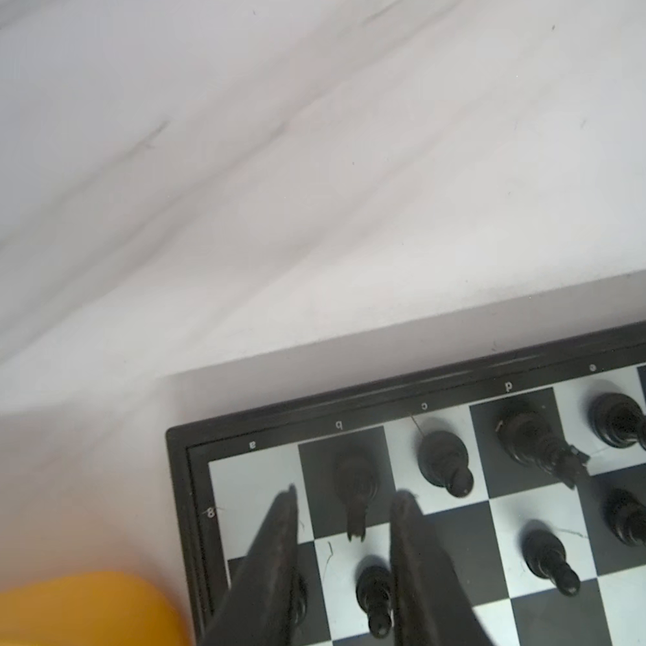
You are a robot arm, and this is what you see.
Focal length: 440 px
Q1. If a strip of tape covers one side edge of the picture far enough to hide the pawn at (372, 596) but not the corner square at (251, 484), which edge is it on: right or left?
A1. right

Q2. To move the view from the corner square at (251, 484) over to the pawn at (372, 596), should the camera pan right or left?
A2. right

Q3. If pixel rows were numbered from the bottom of the photo upward, which of the pawn at (372, 596) or the corner square at (251, 484) would sit on a higher-numbered row?
A3. the corner square

